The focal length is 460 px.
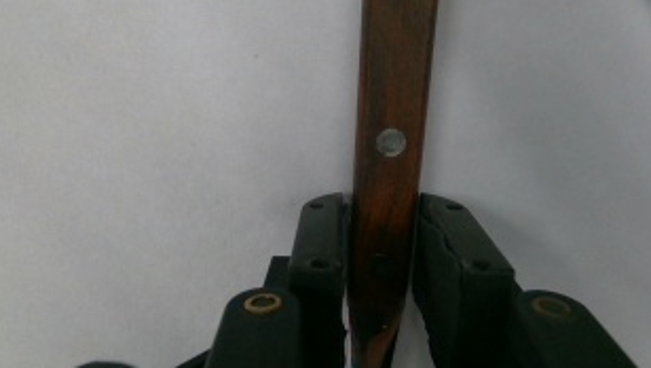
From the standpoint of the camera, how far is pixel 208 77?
102 mm

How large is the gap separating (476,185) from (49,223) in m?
0.099

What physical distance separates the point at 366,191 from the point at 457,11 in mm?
47

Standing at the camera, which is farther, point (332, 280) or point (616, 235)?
point (616, 235)

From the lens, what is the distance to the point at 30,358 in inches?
4.42

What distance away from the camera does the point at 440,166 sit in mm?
103

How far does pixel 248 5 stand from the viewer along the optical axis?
0.100 metres

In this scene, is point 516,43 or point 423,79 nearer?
point 423,79

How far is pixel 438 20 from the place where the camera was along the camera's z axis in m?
0.099

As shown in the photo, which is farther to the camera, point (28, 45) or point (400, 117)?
point (28, 45)

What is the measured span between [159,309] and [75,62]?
6.0 cm

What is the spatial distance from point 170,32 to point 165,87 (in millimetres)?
12

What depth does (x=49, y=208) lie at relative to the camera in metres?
0.107

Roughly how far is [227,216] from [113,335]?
4.1 cm

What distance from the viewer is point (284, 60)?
0.101 metres

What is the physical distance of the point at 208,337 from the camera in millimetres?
110

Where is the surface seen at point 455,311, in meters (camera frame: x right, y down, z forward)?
(0.019, 0.019, 0.068)

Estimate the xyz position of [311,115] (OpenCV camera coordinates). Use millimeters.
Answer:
(-3, -15, 102)

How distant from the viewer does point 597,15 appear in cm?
9.8

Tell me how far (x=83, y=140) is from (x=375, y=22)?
0.071 metres

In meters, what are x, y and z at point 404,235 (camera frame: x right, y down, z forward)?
(0.014, 0.009, 0.083)
